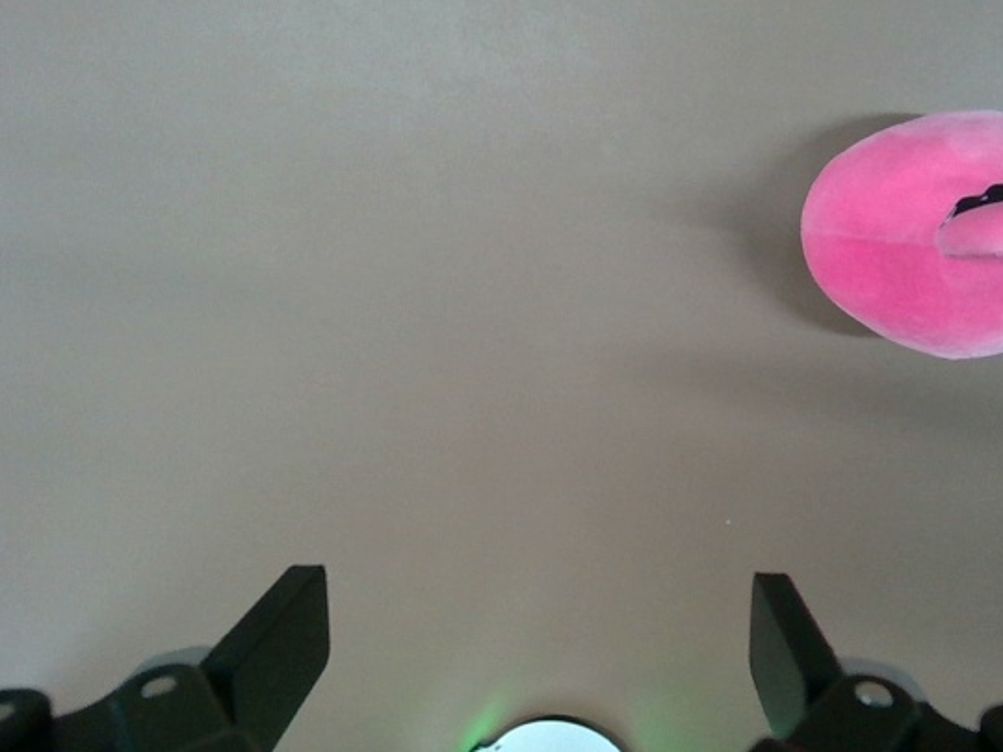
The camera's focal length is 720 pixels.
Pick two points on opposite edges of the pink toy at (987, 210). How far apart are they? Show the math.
Physical size ≈ 14.3 cm
Edge pixels: (987, 112), (987, 355)
Size in pixels = 355 − 112 = 243 px
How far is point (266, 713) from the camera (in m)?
0.125
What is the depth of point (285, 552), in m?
0.663
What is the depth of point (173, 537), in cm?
67.3
